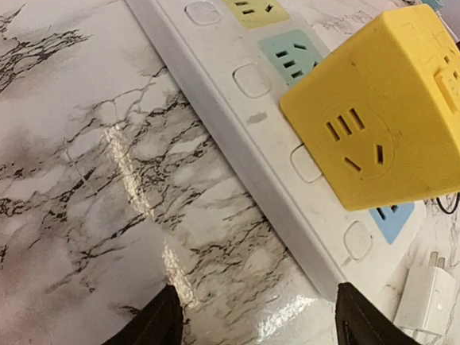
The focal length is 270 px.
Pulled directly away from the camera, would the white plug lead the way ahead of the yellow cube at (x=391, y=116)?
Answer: Yes.
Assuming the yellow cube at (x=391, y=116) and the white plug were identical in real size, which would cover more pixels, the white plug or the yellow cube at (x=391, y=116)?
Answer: The yellow cube.
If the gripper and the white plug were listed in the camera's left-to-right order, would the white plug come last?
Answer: Yes.
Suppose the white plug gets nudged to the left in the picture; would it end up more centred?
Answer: Yes.
